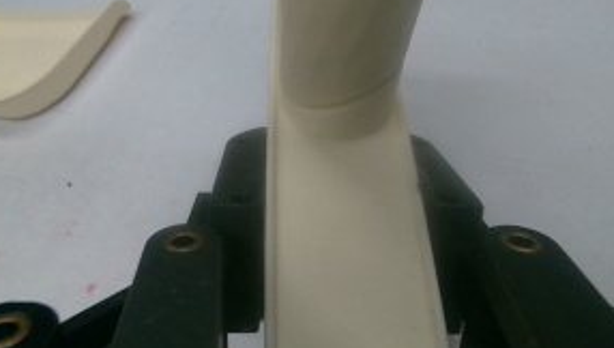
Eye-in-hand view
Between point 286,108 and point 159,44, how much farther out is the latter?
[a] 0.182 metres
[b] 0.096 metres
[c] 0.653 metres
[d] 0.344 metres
a
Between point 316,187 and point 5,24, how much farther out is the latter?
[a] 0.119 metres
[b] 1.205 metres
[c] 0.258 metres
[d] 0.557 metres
c
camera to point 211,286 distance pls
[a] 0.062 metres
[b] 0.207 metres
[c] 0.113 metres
a
